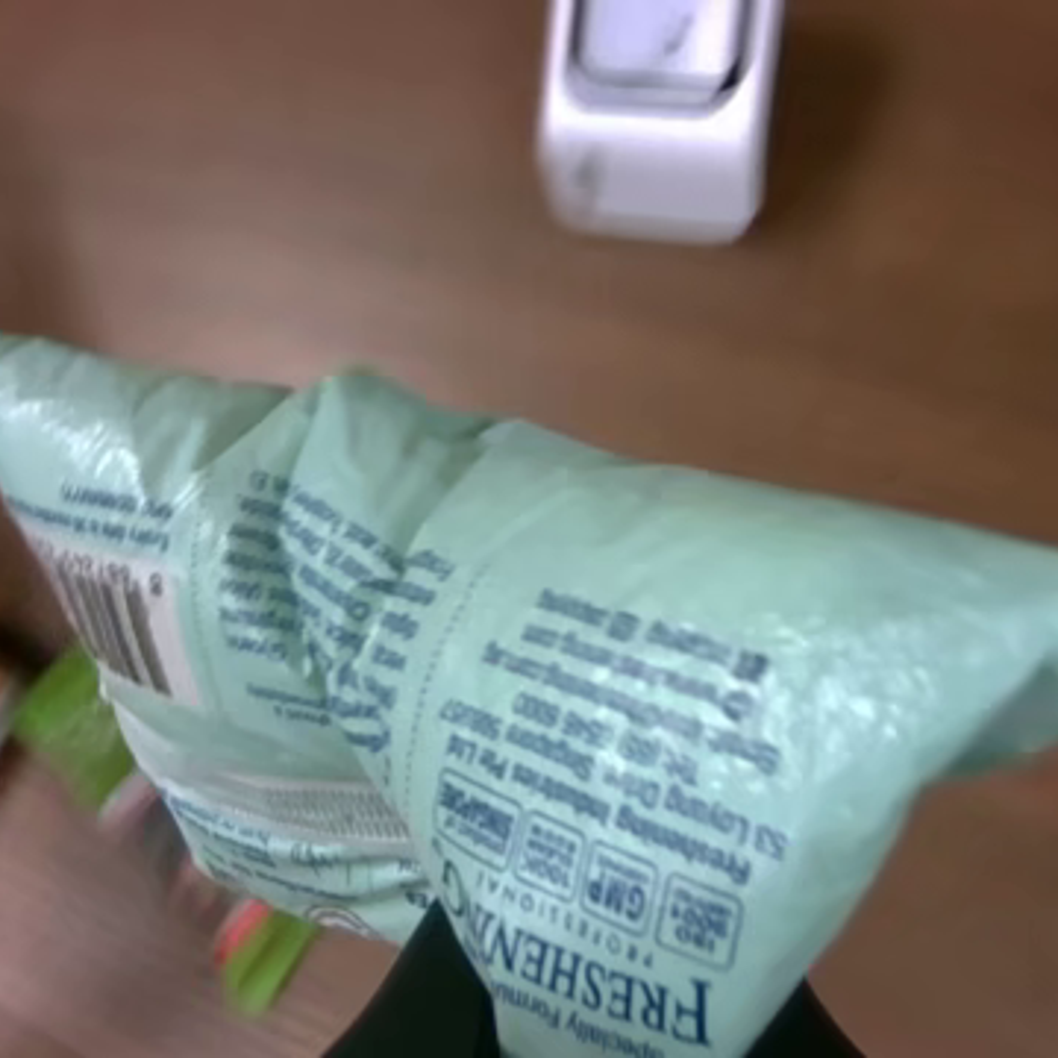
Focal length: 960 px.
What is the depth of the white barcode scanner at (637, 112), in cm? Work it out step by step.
Physical size ≈ 9.0 cm
Opposite edges: (541, 103), (766, 125)
Apparent size = √((766 - 541)² + (125 - 103)²) = 226 px
Depth = focal length × physical size / apparent size = 960 × 9.0 / 226 = 38.2 cm
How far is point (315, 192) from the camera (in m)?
0.469
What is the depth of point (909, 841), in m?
0.364
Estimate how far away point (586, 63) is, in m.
0.375
